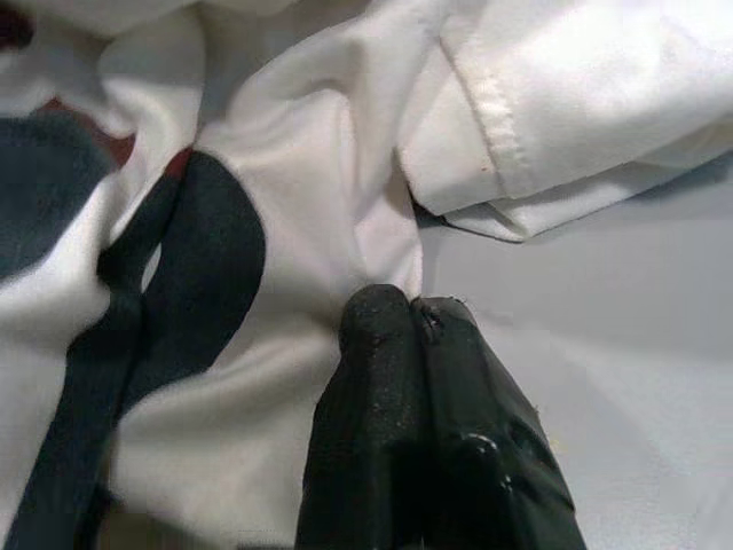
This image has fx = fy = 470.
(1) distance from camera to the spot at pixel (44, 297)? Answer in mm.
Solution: 74 millimeters
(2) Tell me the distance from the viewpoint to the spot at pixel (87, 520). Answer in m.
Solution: 0.080 meters
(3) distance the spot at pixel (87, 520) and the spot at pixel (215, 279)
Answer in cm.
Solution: 4.6 centimeters
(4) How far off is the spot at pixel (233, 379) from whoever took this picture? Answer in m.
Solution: 0.090 meters
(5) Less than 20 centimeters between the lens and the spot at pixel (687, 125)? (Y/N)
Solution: Y
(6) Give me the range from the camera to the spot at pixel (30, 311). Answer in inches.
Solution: 2.9 inches
